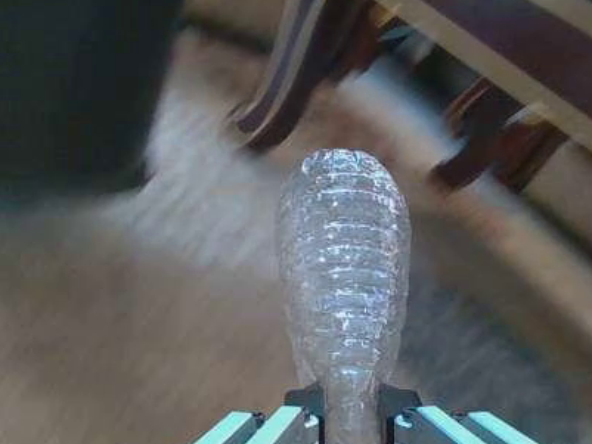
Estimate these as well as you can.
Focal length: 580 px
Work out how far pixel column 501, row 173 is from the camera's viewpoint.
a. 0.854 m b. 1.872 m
b
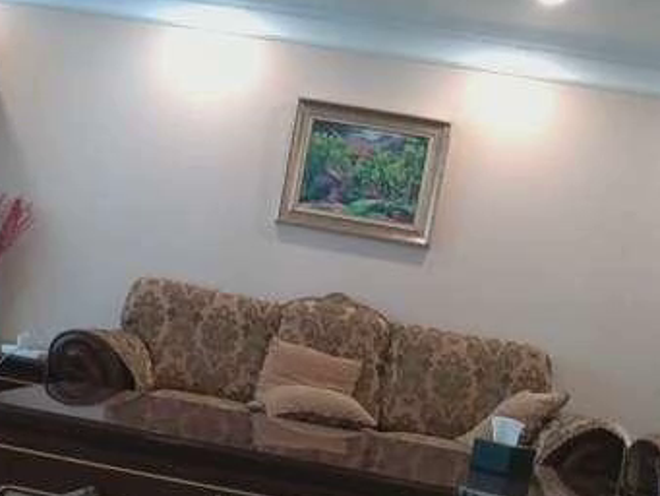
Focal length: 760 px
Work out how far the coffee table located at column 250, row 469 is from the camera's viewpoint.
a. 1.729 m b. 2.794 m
a
